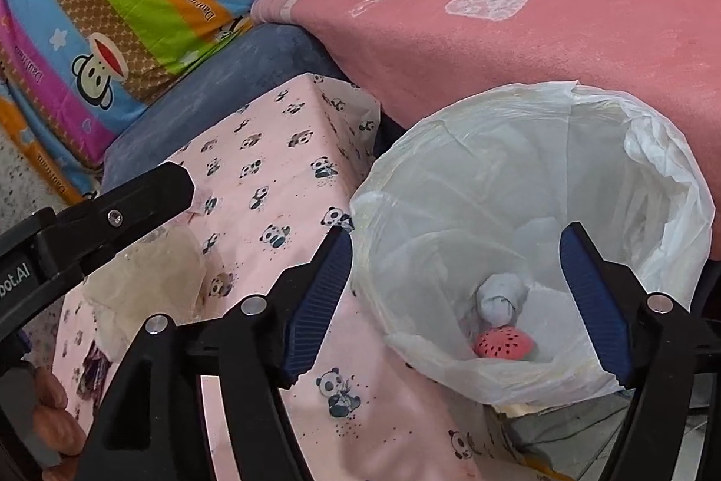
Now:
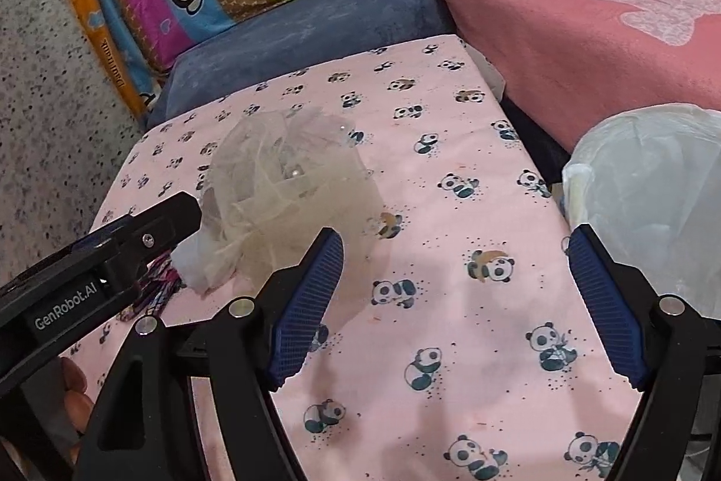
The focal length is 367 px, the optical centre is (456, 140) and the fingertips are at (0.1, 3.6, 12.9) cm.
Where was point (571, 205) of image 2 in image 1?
[355, 239]
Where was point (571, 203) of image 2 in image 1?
[356, 237]
